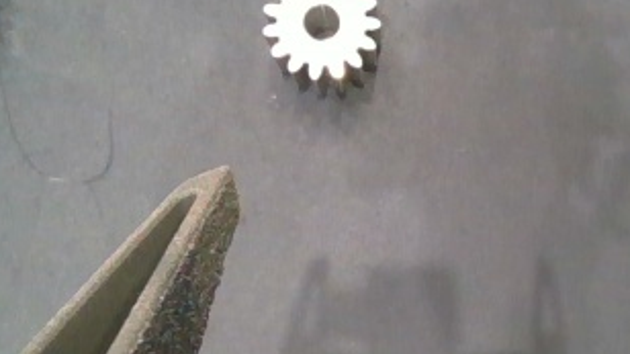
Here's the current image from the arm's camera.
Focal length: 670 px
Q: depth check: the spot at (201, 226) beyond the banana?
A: This photo doesn't show any banana.
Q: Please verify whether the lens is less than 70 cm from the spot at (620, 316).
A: Yes.
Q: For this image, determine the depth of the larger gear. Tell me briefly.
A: Looks like 30.9 cm.
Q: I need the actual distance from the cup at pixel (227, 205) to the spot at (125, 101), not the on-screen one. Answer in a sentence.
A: I'd need a view that shows the cup, and this one doesn't.
